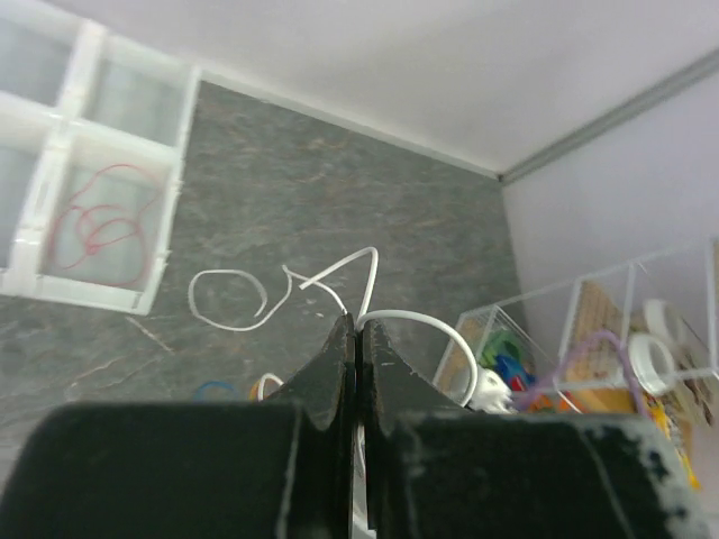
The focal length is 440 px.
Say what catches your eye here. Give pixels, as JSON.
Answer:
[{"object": "thin white cable", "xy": [337, 265]}]

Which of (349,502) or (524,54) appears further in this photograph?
(524,54)

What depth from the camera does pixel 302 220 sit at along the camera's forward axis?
68.5cm

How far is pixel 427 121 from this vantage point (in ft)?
2.79

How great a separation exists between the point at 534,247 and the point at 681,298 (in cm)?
30.1

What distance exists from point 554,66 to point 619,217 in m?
0.31

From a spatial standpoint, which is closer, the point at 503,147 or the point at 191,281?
the point at 191,281

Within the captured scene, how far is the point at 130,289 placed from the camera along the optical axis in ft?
1.69

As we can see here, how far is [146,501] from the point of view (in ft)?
0.10

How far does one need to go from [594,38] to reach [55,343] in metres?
0.85

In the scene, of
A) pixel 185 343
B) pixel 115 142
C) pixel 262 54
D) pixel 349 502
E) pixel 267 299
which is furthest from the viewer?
pixel 262 54

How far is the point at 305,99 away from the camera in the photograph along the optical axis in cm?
75.1

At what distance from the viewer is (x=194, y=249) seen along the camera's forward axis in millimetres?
576

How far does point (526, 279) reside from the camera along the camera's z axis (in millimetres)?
962

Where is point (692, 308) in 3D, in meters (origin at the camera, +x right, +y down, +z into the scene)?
(0.538, 0.062, 0.719)

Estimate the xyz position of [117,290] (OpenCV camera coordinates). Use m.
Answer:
(-0.267, 0.021, 0.469)

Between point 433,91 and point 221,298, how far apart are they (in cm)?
50.2

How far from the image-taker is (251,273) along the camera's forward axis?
610 mm
